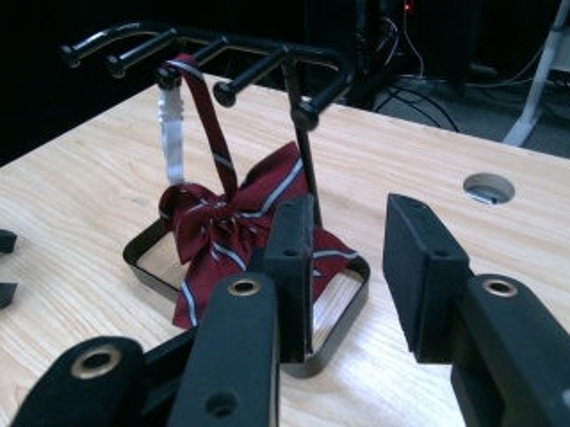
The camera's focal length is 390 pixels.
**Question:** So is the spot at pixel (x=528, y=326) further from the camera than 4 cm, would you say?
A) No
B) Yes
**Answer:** B) Yes

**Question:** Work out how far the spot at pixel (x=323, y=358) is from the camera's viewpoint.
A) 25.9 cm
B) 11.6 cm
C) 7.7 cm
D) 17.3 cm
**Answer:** A) 25.9 cm

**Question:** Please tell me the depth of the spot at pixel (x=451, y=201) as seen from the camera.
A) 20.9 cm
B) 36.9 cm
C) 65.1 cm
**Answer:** B) 36.9 cm

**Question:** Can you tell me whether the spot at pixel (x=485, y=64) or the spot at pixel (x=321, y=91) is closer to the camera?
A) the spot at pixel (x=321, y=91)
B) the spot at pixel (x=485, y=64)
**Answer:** A) the spot at pixel (x=321, y=91)

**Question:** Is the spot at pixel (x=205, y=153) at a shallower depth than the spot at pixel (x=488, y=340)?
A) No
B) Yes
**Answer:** A) No

